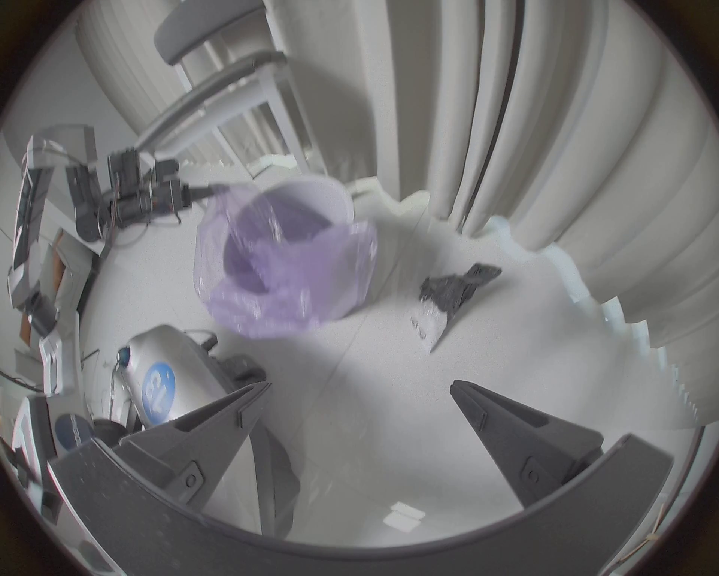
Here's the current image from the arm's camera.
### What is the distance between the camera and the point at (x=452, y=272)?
17.6 in

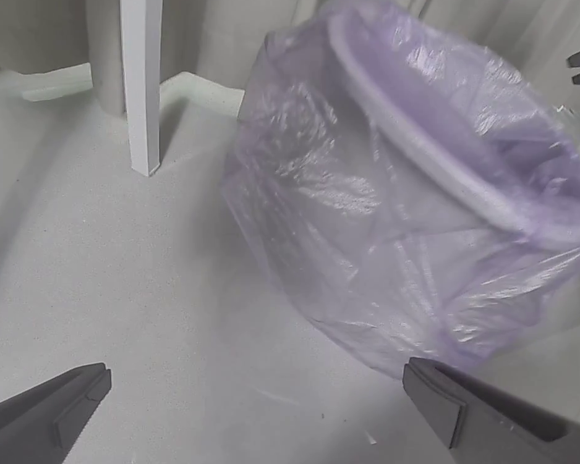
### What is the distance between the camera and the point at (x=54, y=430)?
2.3 in

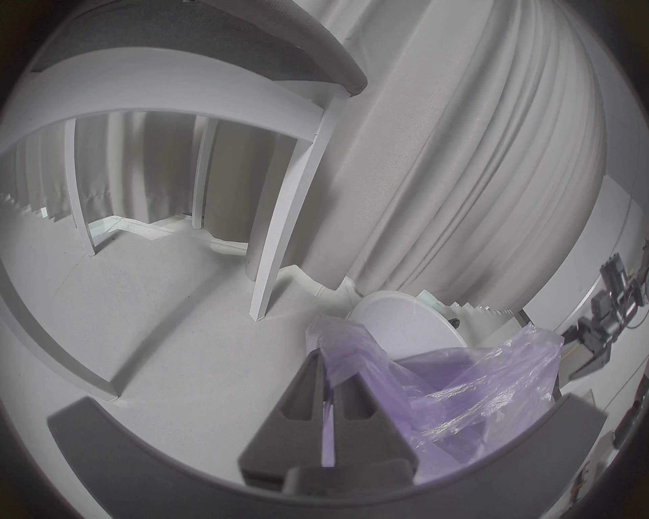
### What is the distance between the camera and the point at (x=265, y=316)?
15.2 in

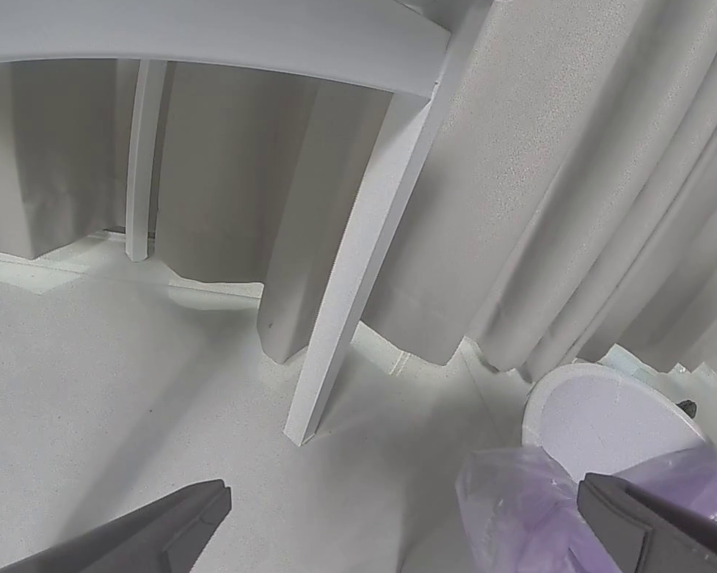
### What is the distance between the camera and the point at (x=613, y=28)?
11.1 in

